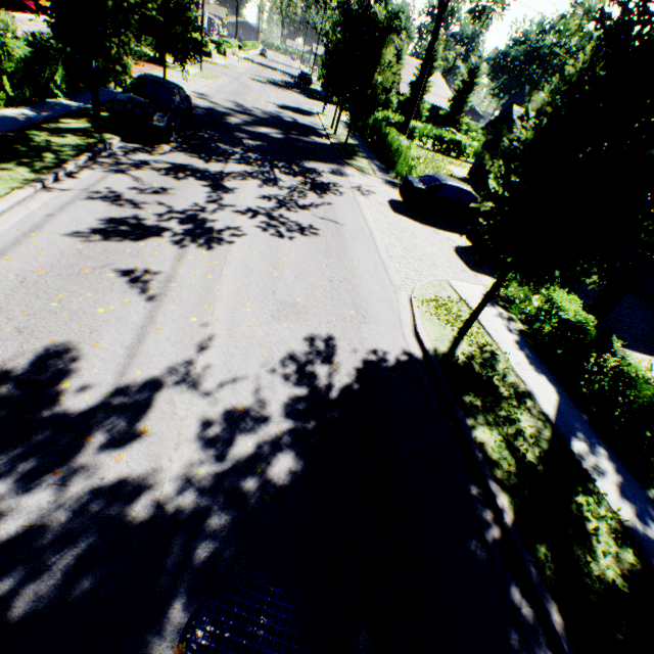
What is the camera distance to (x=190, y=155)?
12211 millimetres

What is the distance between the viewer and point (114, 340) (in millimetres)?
4977

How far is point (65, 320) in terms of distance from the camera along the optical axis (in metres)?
5.01

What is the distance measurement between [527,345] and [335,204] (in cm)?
823

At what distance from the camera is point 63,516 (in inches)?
127

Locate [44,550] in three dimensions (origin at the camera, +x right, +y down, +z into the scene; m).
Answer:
(-2.60, 2.05, 3.01)

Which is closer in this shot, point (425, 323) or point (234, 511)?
point (234, 511)

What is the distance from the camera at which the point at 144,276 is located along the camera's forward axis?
631 cm

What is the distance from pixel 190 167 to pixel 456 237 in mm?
10640

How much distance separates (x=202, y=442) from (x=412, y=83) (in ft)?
182

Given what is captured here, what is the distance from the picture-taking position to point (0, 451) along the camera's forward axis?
349 centimetres

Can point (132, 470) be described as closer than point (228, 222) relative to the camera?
Yes

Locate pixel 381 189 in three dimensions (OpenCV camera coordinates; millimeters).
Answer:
(2688, -6758, 16078)

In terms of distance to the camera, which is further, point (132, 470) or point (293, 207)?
point (293, 207)

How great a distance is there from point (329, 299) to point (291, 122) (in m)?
21.7

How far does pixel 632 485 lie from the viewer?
561cm

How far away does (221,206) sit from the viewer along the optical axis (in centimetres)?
960

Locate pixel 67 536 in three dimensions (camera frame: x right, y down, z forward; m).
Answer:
(-2.48, 2.01, 3.12)

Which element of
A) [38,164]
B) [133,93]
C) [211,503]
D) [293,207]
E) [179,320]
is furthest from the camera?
[133,93]

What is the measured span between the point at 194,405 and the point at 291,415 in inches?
54.0

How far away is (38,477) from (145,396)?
132 centimetres

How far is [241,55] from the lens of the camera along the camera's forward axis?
204 feet

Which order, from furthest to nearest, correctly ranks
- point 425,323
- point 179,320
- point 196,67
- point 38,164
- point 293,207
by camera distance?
point 196,67, point 293,207, point 38,164, point 425,323, point 179,320
